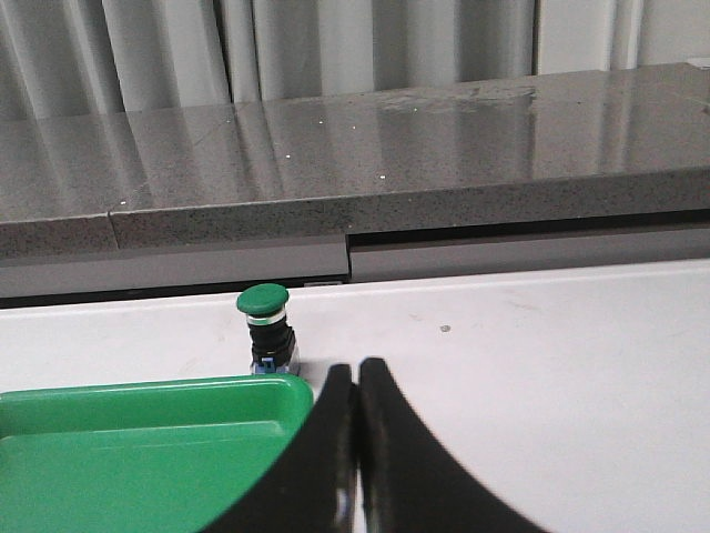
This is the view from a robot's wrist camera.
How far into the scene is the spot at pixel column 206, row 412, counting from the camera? 398 millimeters.
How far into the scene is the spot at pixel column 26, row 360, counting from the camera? 493 millimeters.
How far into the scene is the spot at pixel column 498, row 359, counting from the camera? 430 millimeters.
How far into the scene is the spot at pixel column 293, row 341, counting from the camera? 426 millimeters.
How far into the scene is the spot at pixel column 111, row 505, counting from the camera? 339 millimeters.
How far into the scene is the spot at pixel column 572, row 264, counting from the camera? 553 millimeters.
